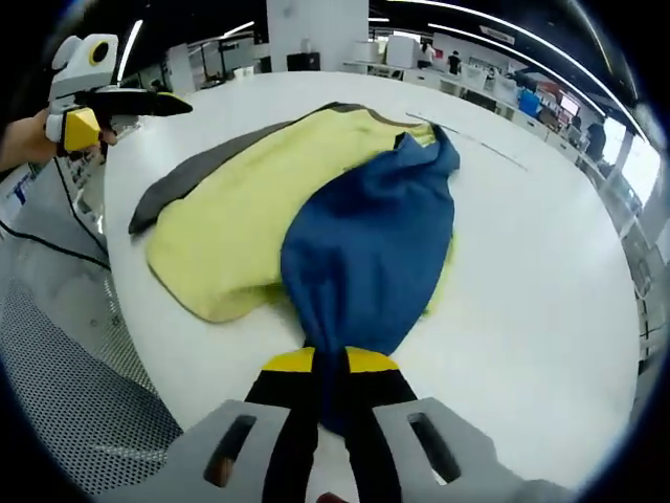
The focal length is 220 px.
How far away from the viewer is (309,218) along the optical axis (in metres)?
0.149

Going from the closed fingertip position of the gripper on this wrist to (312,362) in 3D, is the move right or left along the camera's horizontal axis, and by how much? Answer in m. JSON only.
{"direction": "left", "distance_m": 0.019}

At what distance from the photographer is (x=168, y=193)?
0.209 meters

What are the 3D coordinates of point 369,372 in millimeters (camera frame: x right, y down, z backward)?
(17, 52, -84)

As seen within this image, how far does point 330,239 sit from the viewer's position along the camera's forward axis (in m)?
0.138

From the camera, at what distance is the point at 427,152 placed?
22.3 cm

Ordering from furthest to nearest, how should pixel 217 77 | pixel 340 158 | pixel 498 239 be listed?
pixel 217 77 > pixel 340 158 > pixel 498 239

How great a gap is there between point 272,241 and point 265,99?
574mm

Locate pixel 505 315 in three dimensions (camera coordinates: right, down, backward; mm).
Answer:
(134, 49, -125)

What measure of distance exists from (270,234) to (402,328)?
12.0cm

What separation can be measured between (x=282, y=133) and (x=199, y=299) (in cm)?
23.7

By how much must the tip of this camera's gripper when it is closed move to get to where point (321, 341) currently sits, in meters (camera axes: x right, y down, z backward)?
(-0.016, -0.007, 0.015)

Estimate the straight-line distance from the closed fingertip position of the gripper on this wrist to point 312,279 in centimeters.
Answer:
4.5

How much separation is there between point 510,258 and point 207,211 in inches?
11.54

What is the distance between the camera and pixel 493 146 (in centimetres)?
32.7

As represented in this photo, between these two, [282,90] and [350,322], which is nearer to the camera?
[350,322]

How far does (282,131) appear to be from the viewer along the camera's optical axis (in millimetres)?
269

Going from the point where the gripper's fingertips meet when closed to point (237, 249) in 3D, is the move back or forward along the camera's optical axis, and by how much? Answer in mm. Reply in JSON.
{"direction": "forward", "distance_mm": 35}

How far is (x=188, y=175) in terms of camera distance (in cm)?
22.9

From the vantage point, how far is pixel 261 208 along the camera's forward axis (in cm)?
19.1

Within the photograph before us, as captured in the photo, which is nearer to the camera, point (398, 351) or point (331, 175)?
point (398, 351)

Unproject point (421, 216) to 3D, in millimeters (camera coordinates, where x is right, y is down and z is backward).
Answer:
(73, -28, -165)

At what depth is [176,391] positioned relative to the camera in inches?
3.80

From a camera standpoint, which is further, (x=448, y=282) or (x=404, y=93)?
(x=404, y=93)

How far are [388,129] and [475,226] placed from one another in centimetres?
20.9

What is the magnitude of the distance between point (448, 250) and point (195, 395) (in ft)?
0.688

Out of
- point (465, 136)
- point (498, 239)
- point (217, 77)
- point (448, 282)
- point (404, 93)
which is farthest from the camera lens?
point (217, 77)
